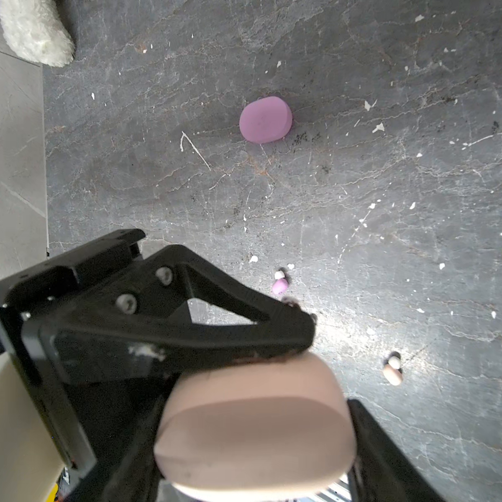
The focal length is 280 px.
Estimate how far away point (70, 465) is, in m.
0.112
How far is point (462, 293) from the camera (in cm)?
27.2
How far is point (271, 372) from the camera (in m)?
0.084
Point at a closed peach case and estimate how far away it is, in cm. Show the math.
Position in the image: (252, 417)
Endpoints: (154, 452), (349, 416)
Size in pixels = √((349 − 154)² + (452 − 416)²) = 198 px
Physical size ≈ 5.6 cm
Depth = focal length × physical size / size in pixels = 280 × 5.6 / 198 = 7.9 cm
